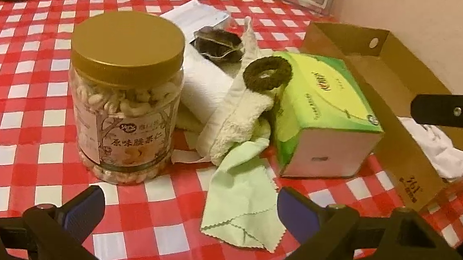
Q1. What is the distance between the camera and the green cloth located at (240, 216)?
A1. Roughly 10.6 inches.

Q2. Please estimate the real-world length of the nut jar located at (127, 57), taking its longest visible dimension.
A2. 6.4 inches or so.

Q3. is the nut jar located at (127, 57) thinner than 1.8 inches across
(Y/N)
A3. N

